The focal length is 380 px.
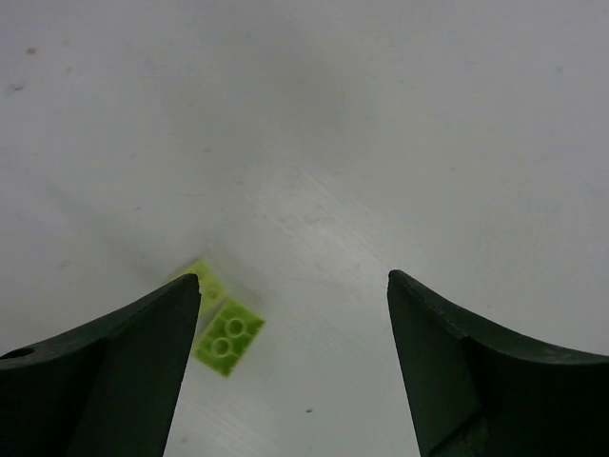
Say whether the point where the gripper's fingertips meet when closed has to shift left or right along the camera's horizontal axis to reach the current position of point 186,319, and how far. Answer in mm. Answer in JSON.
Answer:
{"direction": "left", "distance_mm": 37}

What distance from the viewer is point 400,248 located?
0.310 metres

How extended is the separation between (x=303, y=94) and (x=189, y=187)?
4.43 inches

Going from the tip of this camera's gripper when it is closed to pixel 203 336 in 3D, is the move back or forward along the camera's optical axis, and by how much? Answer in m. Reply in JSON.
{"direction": "forward", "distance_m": 0.103}

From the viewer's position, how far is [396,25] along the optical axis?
31.4cm

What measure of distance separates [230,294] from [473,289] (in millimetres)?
207

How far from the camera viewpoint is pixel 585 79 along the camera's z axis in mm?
363

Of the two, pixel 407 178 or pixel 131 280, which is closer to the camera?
pixel 131 280

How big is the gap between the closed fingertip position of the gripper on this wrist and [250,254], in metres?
0.136

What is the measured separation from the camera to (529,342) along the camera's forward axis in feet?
0.253

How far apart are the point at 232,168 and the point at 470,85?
22.3cm

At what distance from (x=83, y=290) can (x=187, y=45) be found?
18.9cm

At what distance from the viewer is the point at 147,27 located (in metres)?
0.266

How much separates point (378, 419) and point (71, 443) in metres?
0.278

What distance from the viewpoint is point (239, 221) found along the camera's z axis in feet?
0.916

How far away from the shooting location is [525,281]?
0.341m

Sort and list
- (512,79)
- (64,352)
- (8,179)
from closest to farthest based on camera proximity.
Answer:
(64,352) < (8,179) < (512,79)

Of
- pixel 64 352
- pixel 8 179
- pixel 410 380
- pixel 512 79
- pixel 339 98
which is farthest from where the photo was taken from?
pixel 512 79

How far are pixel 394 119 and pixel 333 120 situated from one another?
53mm

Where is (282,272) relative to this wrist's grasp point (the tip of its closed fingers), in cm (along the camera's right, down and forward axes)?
(-1.3, 1.2, 13.7)

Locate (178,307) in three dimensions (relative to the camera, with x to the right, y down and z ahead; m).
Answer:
(-0.042, 0.025, 0.123)

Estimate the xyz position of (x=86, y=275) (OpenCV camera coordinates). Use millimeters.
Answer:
(-150, 30, 254)

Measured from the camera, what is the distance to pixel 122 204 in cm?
26.0

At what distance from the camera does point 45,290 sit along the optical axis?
247mm

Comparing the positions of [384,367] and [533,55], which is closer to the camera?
[384,367]

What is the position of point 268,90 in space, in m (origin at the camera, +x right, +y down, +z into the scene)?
(-0.029, -0.107, 0.286)

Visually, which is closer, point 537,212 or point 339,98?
point 339,98
